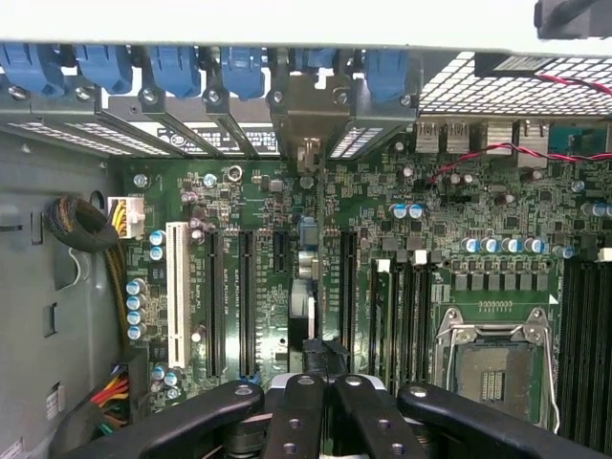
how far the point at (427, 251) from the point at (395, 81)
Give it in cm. 14.5 centimeters
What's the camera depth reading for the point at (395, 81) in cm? 10.9 centimeters
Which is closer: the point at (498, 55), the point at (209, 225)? the point at (498, 55)
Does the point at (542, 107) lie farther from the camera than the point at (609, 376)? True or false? false
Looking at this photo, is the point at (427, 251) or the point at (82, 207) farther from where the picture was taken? the point at (427, 251)
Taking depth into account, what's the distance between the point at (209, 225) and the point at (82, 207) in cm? 7.0 centimeters
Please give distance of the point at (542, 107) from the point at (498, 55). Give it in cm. 11.6 centimeters
